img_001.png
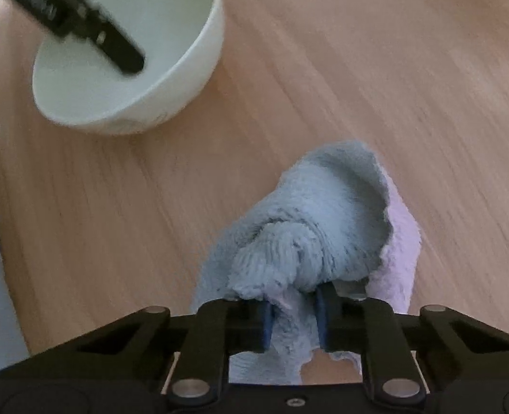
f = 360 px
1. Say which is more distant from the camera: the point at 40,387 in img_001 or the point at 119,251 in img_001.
the point at 119,251 in img_001
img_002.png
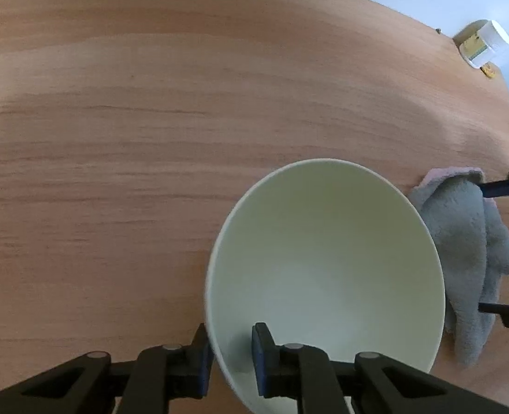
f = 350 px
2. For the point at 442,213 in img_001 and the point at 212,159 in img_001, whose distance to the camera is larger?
the point at 212,159 in img_001
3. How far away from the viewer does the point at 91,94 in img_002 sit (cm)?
roughly 19.2 centimeters
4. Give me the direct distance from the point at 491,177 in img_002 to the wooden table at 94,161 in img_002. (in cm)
roughly 36.4 centimeters
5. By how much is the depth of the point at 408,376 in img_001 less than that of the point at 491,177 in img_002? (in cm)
25.4 centimeters
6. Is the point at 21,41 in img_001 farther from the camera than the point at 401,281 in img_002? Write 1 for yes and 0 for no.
1
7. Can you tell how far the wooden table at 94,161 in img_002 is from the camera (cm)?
roughly 18.1 centimeters
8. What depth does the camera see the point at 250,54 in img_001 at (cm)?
roughly 22.5 centimeters
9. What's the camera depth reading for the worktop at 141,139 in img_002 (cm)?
roughly 19.4 centimeters
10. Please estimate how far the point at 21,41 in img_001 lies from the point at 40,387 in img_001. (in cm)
roughly 41.6 centimeters
